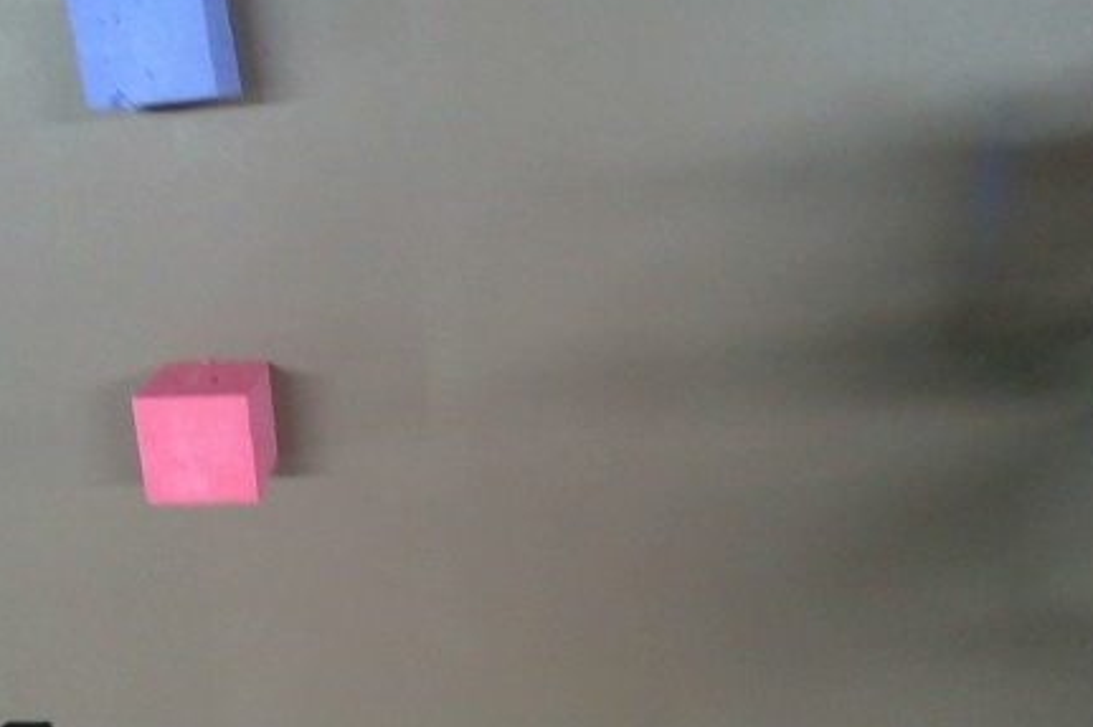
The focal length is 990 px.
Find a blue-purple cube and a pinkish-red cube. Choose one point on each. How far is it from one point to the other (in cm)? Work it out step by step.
Blue-purple cube: at (150, 24), depth ~ 44.0 cm
Pinkish-red cube: at (206, 424), depth ~ 50.2 cm
Gap across the image ~ 18.1 cm
Depth gap = 50.2 - 44.0 = 6.2 cm
Distance = sqrt(gap across the image**2 + depth gap**2) = sqrt(18.1**2 + 6.2**2) = 19.1 cm
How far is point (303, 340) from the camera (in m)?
0.547
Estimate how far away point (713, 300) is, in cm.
52.9
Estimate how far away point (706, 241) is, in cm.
51.9
